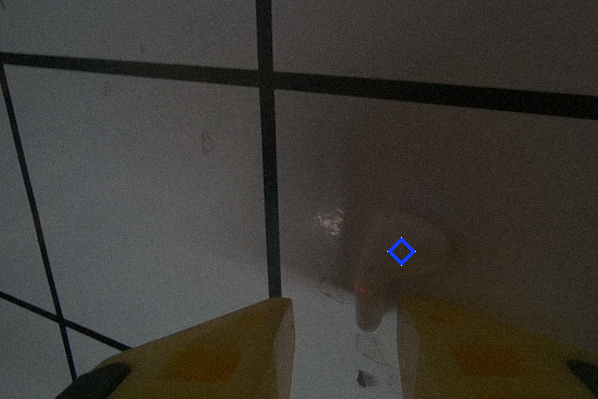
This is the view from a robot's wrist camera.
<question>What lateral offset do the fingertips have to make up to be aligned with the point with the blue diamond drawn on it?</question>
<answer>Right by 0.012 metres.</answer>
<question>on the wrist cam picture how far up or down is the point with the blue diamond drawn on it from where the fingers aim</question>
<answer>Up by 0.013 metres.</answer>
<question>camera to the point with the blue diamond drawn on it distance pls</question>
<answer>About 0.093 metres.</answer>
